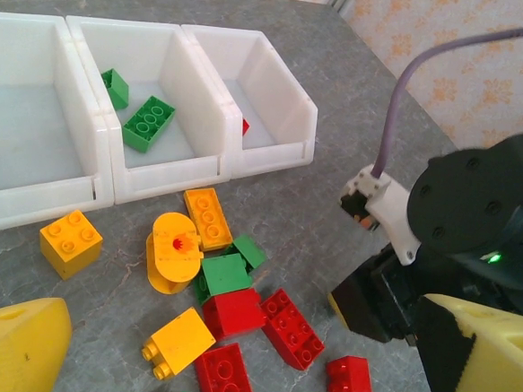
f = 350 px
[request] From what you can see on screen, is the green lego at pixel [146, 125] up or down from the green brick at pixel [222, 274]? Return JSON.
[reply] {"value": "up"}
[request] To get to the green brick at pixel [222, 274] in this view, which way must the orange-yellow brick at pixel [71, 243] slide, left or right? Return JSON.
[reply] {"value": "right"}
[request] Determine whether the green lego at pixel [146, 125] is down or up from the orange-yellow brick at pixel [71, 243] in the image. Return JSON.
[reply] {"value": "up"}
[request] Seen in this image, does the green lego at pixel [146, 125] lie left or right of the gripper? Return JSON.
[reply] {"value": "left"}
